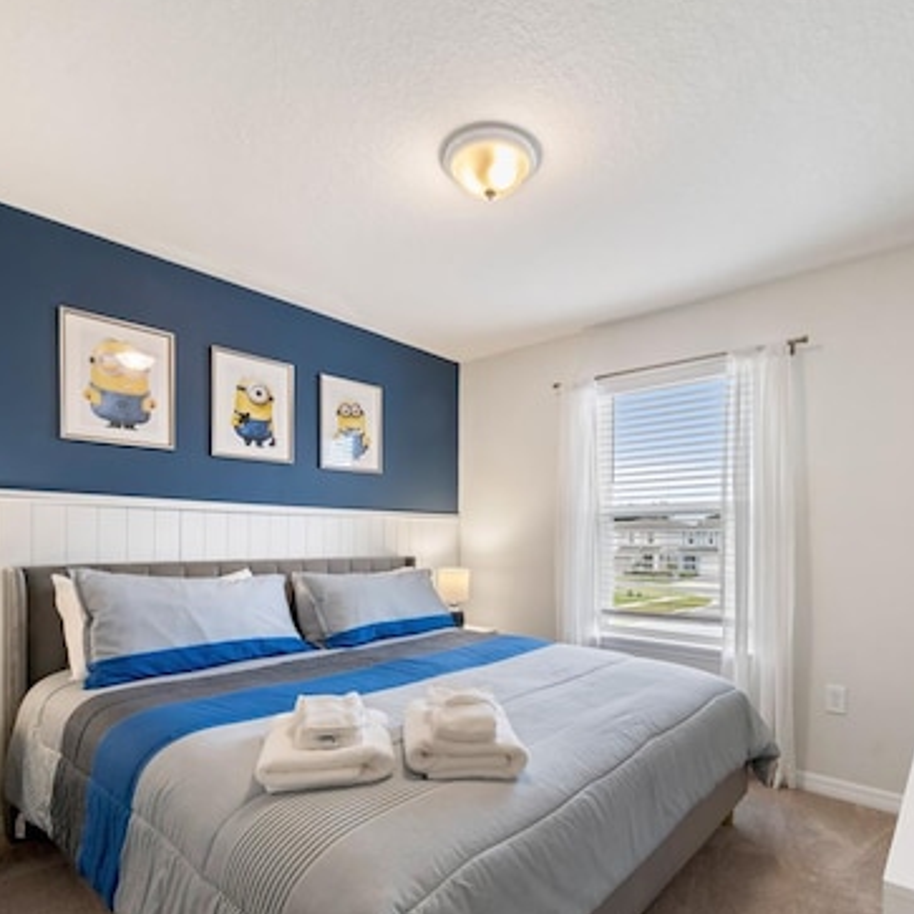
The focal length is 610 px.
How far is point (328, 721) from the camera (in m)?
1.47
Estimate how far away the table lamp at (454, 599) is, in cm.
403.1
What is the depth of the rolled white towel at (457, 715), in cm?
151.2
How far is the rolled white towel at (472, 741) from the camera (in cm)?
144.0
